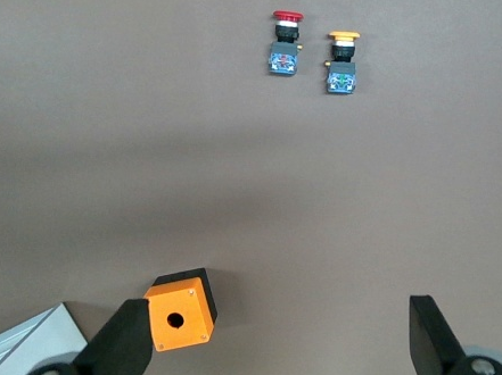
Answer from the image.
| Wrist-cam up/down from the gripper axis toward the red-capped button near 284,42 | up |
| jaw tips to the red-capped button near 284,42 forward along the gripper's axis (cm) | 40.5 |
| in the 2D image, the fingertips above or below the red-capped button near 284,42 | below |
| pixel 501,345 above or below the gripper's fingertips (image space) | below |
